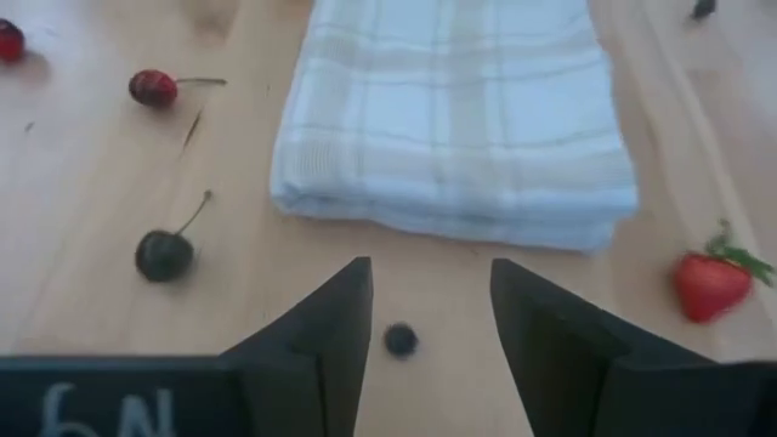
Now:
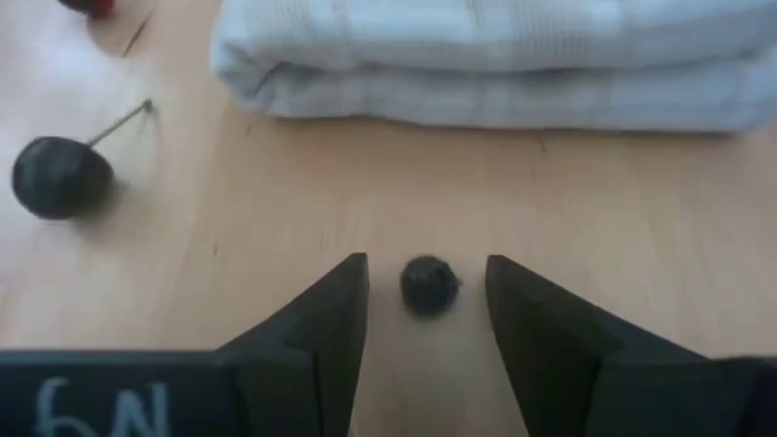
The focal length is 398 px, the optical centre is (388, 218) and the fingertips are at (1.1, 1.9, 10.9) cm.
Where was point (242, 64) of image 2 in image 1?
[291, 193]
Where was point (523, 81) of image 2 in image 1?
[466, 219]
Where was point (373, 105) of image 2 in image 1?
[371, 216]
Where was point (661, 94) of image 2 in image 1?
[545, 232]
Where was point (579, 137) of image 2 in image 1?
[498, 245]
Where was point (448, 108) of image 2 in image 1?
[419, 224]
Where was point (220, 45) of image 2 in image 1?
[280, 184]
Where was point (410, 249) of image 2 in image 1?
[390, 316]
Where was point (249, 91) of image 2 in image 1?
[290, 204]
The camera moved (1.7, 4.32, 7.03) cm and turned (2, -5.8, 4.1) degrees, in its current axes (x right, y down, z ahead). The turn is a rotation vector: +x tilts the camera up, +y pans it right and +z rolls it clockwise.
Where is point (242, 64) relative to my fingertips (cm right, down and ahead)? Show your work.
In image 1: (291, 193)
Lens distortion: small
Without the rotation = (291, 193) rotated by (-2, 5.8, -4.1) degrees = (332, 213)
Parallax in y = 213 - 64 = 149 px
Pixels from centre = 213 - 218 = -5 px
Depth = (focal length * move down - pixels from centre * move ahead) / parallax = (398 * 4.32 - (-5) * 7.03) / 149 = (1719.36 - (-35.15)) / 149 = 1754.51 / 149 = 11.8 cm
Right of the camera = (x - centre x) * depth / focal length = (242 - 388) * 11.8 / 398 = -4.3 cm
Down from the camera = (y - centre y) * depth / focal length = (64 - 218) * 11.8 / 398 = -4.6 cm
Offset = (right, down, depth) - fingertips = (-4.3, -4.6, 11.8) - (1.1, 1.9, 10.9) = (-5.4, -6.5, 0.9) cm
Is that point where the fingertips would close? no
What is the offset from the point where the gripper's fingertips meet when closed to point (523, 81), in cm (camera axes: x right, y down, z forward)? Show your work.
In image 1: (466, 219)
Lens distortion: small
Without the rotation = (466, 219) rotated by (-2, 5.8, -4.1) degrees = (509, 226)
Parallax in y = 226 - 81 = 145 px
Pixels from centre = 226 - 218 = 8 px
Depth = (focal length * move down - pixels from centre * move ahead) / parallax = (398 * 4.32 - 8 * 7.03) / 145 = (1719.36 - 56.24) / 145 = 1663.12 / 145 = 11.5 cm
Right of the camera = (x - centre x) * depth / focal length = (523 - 388) * 11.5 / 398 = 3.9 cm
Down from the camera = (y - centre y) * depth / focal length = (81 - 218) * 11.5 / 398 = -4.0 cm
Offset = (right, down, depth) - fingertips = (3.9, -4.0, 11.5) - (1.1, 1.9, 10.9) = (2.8, -5.9, 0.6) cm
Is that point where the fingertips would close? no
